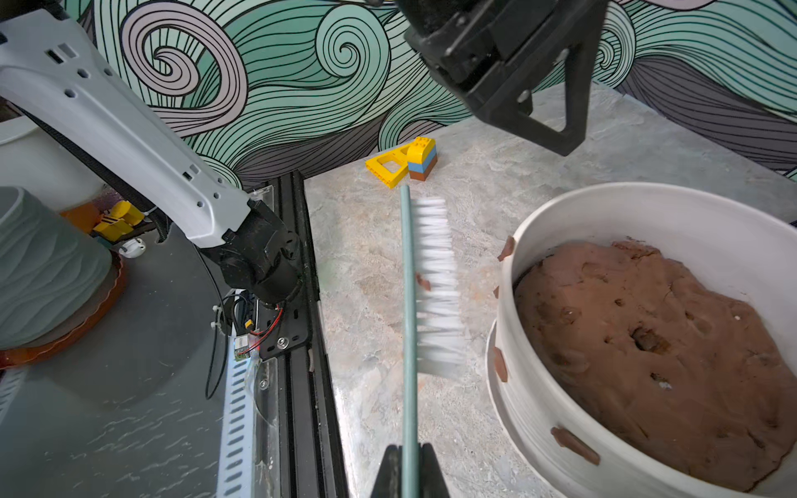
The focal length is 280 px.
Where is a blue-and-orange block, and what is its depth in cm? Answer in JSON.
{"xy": [421, 154], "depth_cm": 47.3}
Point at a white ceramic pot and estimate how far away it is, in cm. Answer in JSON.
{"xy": [723, 234], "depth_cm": 20.6}
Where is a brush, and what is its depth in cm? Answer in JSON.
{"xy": [421, 355], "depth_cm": 9.2}
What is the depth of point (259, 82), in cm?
50.0
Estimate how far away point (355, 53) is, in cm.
51.5
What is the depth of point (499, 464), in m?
0.273
